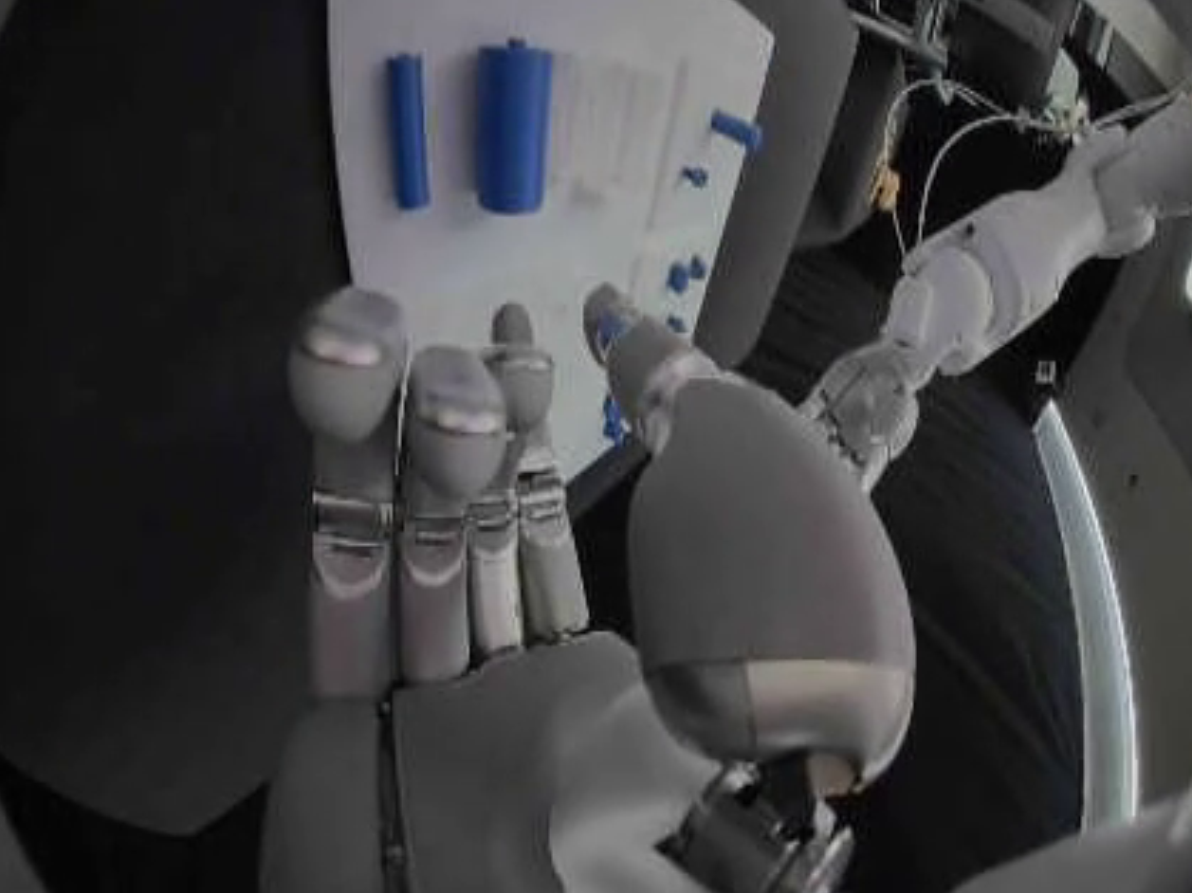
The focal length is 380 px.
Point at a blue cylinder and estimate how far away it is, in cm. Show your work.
Pixel: (513, 83)
Edge pixels: (510, 212), (515, 41)
Apparent size = √((515 - 510)² + (212 - 41)²) = 171 px
True size ≈ 5.9 cm
Depth = focal length × true size / apparent size = 380 × 5.9 / 171 = 13.1 cm
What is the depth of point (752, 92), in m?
0.297
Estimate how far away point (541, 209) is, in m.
0.206
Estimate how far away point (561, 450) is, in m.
0.361
